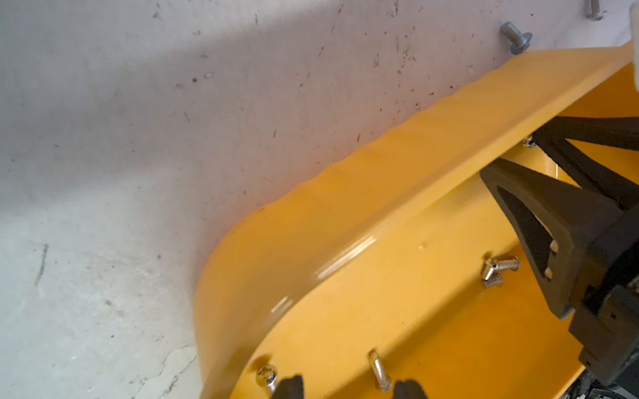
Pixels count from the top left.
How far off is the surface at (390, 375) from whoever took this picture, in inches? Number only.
9

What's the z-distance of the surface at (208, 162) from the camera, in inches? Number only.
5

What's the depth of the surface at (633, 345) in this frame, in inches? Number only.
5

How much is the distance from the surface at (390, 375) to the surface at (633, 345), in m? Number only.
0.13

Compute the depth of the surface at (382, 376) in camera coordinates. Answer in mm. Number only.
217

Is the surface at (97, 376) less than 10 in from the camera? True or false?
true

